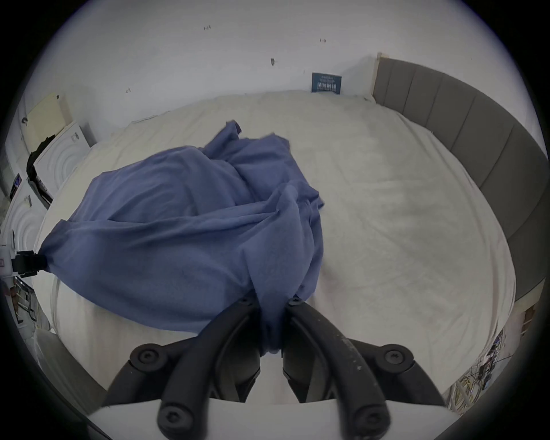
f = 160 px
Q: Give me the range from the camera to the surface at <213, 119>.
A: The camera is 41.1 cm from the surface at <213, 119>.
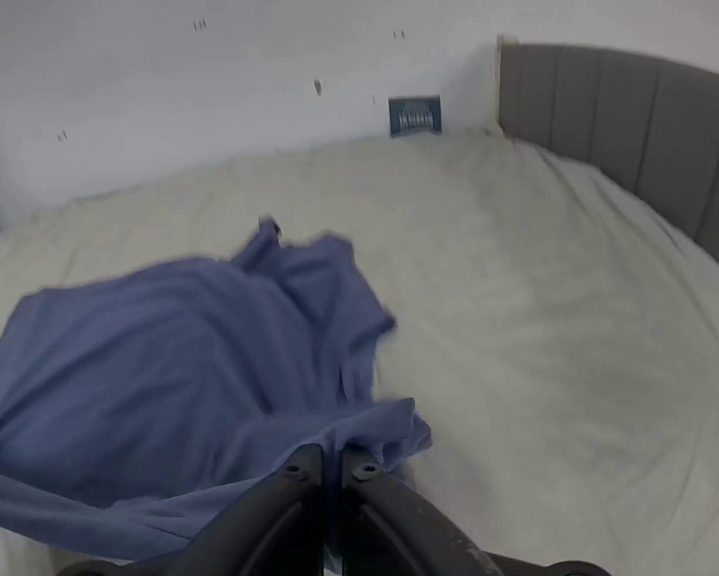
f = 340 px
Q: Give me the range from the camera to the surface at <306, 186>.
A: The camera is 65.6 cm from the surface at <306, 186>.
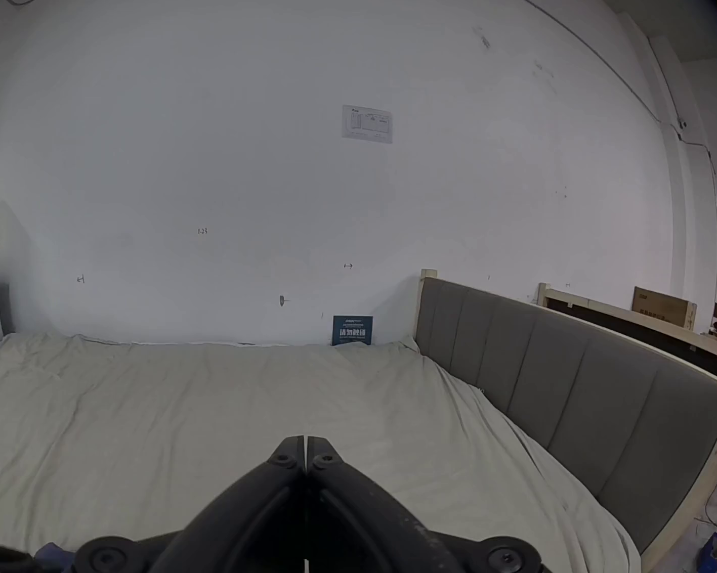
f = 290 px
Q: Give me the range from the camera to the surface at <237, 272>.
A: The camera is 110.4 cm from the surface at <237, 272>.
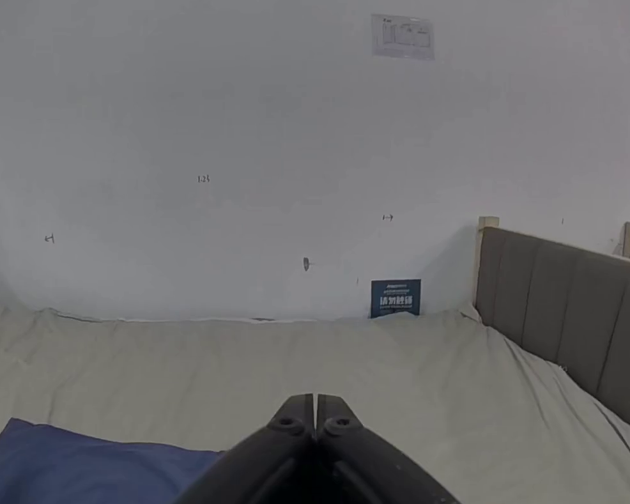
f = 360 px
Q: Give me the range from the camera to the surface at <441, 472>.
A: The camera is 46.5 cm from the surface at <441, 472>.
